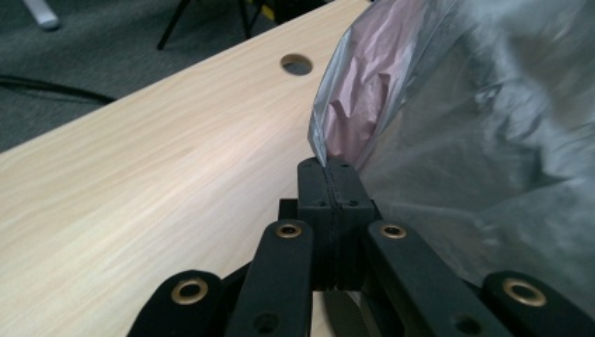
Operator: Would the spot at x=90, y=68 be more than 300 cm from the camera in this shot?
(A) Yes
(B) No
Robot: (B)
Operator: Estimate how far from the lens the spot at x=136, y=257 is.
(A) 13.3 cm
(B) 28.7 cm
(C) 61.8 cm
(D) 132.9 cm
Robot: (B)
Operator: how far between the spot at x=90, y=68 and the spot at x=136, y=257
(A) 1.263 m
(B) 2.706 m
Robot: (A)
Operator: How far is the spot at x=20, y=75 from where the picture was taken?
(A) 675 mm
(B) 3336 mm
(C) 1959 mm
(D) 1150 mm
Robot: (D)
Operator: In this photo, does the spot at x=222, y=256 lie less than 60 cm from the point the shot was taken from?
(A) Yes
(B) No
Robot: (A)
